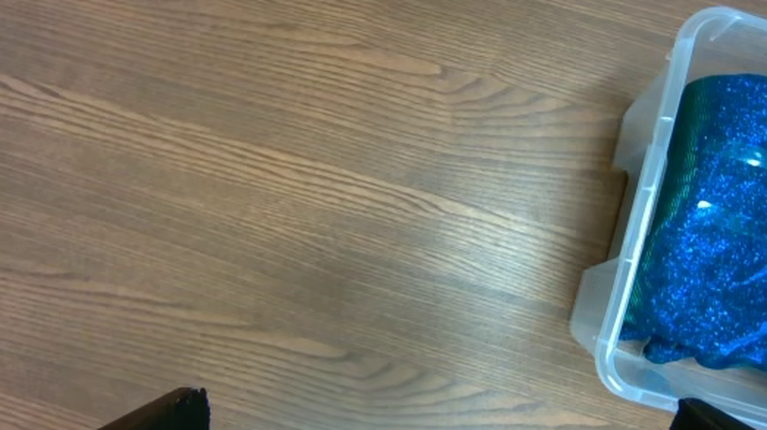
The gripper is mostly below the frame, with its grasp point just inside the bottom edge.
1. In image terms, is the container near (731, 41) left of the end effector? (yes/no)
no
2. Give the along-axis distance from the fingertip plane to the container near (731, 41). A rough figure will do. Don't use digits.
thirty centimetres
